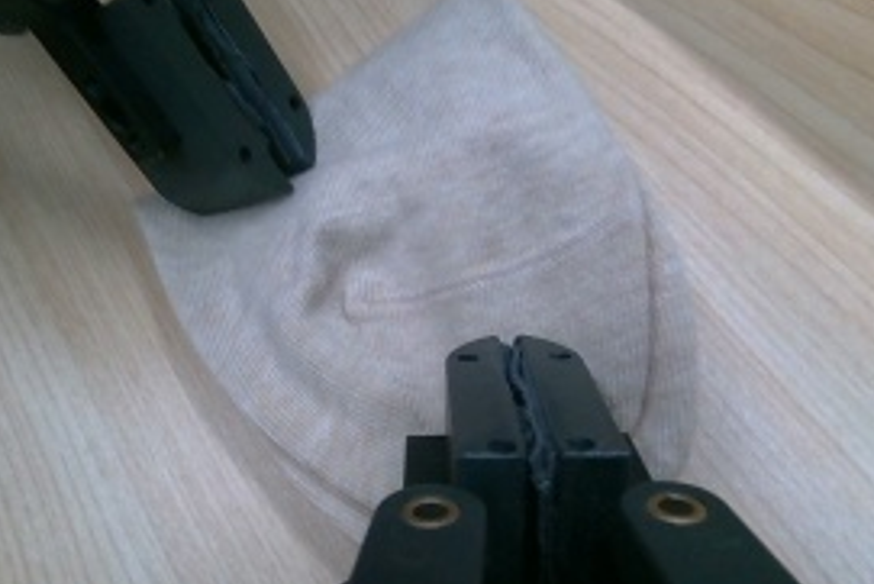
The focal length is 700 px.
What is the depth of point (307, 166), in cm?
14.6
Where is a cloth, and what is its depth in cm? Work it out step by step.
Location: (466, 227)
Endpoints: (269, 434), (638, 179)
Apparent size = √((638 - 269)² + (434 - 179)²) = 449 px
Actual size ≈ 8.2 cm
Depth = focal length · actual size / apparent size = 700 · 8.2 / 449 = 12.8 cm
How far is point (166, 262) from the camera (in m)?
0.143
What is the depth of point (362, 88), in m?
0.157
